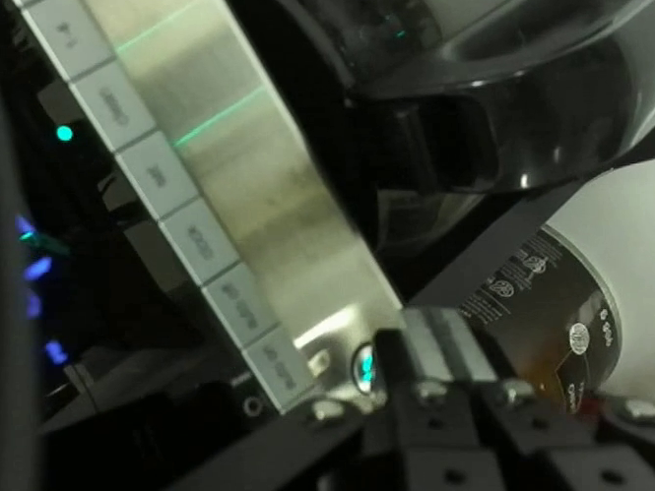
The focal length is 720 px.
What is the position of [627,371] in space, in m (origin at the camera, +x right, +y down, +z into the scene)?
(0.191, 0.081, 0.465)

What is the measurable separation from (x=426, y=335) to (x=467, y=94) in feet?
0.195

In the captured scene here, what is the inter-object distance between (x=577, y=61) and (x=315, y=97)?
0.234 feet

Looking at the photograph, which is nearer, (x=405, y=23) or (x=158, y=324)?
(x=158, y=324)

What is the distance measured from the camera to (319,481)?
11.2 cm

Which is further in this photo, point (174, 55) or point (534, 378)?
point (534, 378)

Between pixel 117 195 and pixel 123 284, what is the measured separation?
0.018 meters

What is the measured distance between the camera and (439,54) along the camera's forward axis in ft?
0.676

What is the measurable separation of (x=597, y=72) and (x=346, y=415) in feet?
0.360

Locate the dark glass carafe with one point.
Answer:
(554, 112)

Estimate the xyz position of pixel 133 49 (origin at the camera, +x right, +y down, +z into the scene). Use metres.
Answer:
(-0.040, -0.041, 0.151)

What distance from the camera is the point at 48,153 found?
14.0 centimetres

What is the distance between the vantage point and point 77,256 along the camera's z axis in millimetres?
141

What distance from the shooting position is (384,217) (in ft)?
0.751

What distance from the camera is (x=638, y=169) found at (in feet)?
1.284

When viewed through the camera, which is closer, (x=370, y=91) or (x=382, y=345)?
(x=382, y=345)

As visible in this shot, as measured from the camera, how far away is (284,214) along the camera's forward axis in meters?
0.168

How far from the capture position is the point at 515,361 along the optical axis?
0.421m
